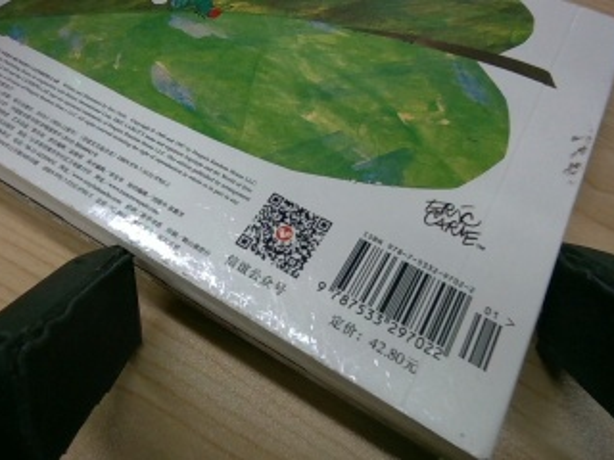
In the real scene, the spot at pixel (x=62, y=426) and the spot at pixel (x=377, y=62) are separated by ninety-five millimetres, point to point.
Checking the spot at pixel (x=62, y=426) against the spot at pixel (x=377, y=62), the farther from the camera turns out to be the spot at pixel (x=377, y=62).
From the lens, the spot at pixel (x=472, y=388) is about seventy-five millimetres away.
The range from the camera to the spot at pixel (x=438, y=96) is ninety-five millimetres.
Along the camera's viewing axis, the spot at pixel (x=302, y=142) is eighty-eight millimetres out.
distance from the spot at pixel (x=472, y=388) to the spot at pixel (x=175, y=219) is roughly sixty-four millimetres
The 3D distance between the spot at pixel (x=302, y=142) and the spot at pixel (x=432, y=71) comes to thirty-eight millimetres.
